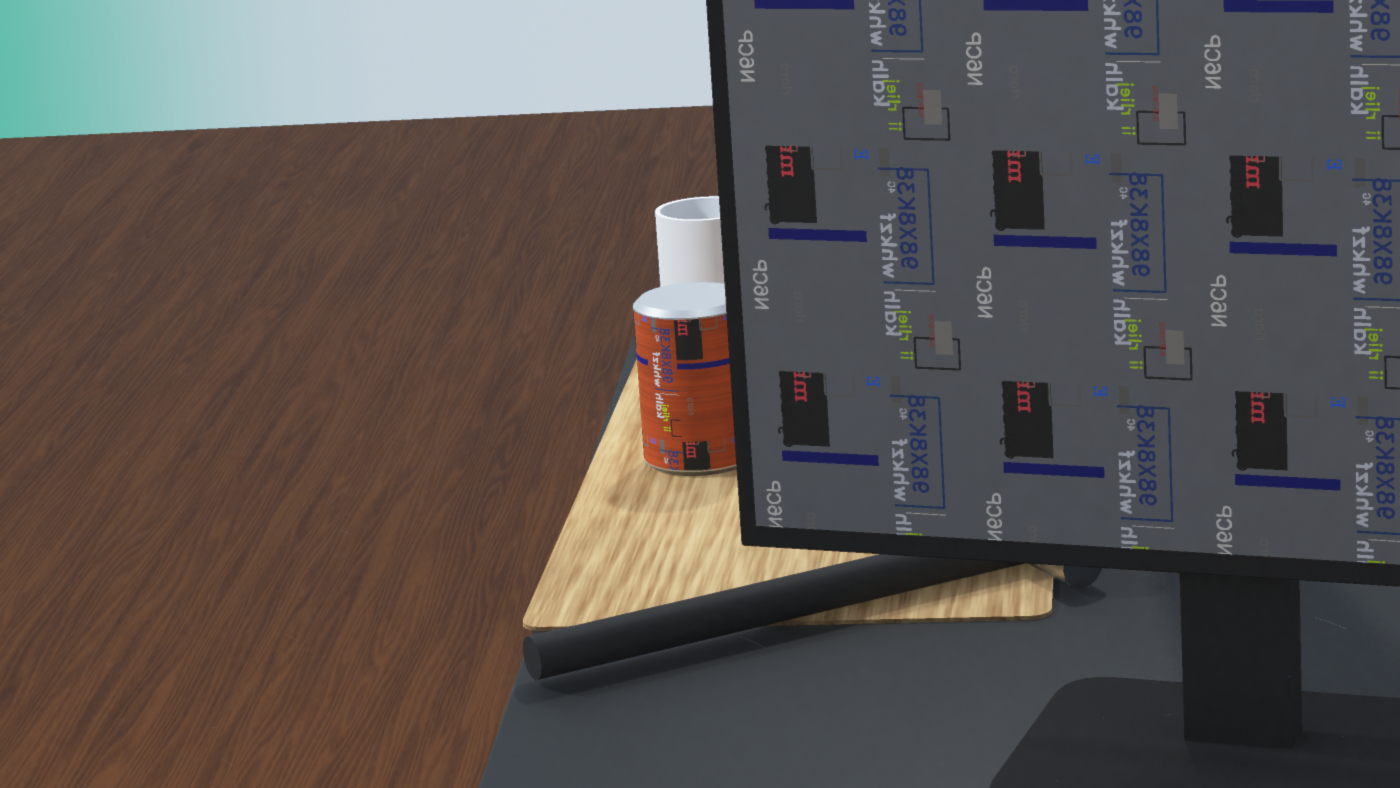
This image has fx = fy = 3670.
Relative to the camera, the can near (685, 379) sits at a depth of 2.3 m.
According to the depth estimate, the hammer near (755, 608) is 2.1 m from the camera.
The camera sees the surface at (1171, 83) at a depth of 1.7 m.
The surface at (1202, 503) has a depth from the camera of 1.8 m.
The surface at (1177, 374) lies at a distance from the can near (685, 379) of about 0.6 m.
